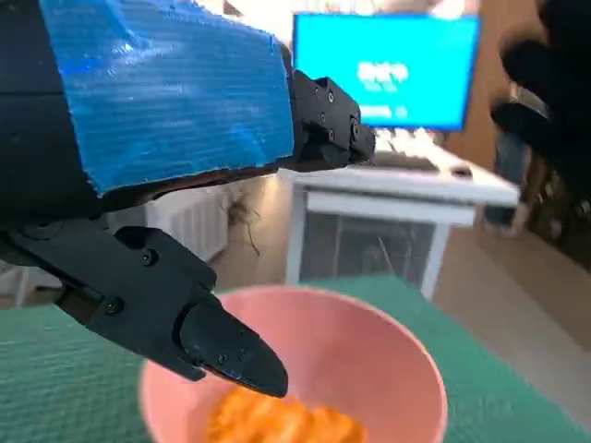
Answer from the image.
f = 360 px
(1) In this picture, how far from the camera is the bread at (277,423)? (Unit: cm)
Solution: 23 cm.
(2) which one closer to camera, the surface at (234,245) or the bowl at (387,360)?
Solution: The bowl at (387,360).
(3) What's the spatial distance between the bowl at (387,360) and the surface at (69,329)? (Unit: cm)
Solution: 35 cm.
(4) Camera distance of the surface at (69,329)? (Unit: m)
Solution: 0.40 m.
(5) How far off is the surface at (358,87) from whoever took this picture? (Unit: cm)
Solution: 118 cm.
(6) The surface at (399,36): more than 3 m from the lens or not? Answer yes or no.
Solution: No.
